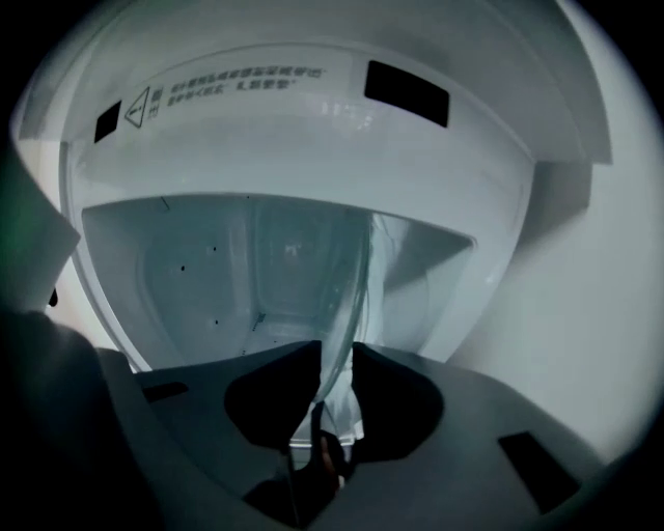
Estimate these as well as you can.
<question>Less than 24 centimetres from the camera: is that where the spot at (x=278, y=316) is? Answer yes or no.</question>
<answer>No.</answer>
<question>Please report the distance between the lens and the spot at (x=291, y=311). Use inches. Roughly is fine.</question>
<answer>13 inches.</answer>
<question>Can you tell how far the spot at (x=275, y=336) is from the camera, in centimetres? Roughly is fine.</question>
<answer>30 centimetres.</answer>
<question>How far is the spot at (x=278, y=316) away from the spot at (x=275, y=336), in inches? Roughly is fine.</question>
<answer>2 inches.</answer>
